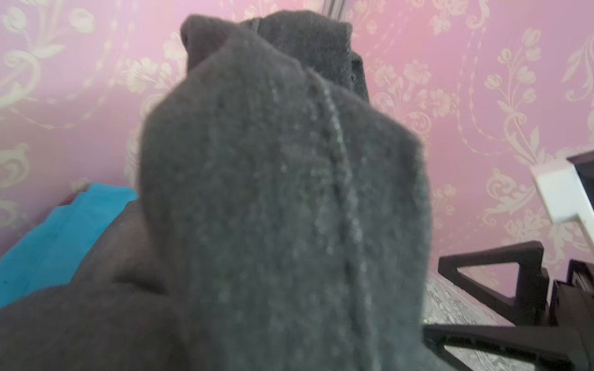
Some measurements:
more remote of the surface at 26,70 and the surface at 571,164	The surface at 26,70
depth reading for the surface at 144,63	39 centimeters
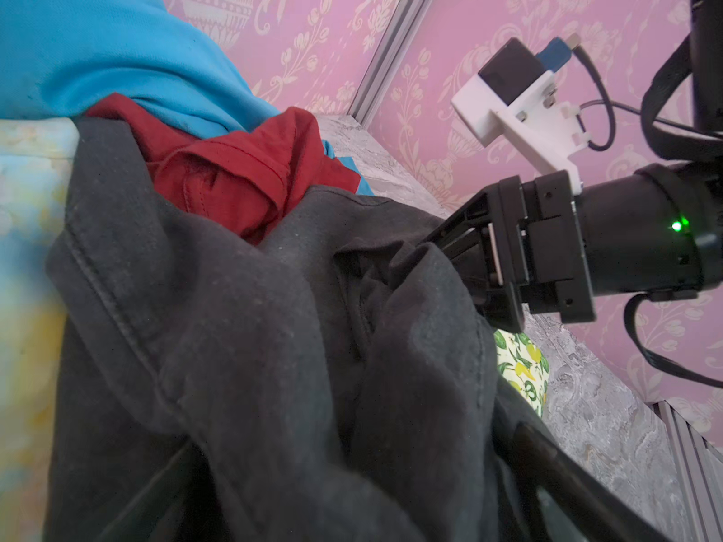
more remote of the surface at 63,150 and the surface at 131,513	The surface at 63,150
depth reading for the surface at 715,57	12 centimeters
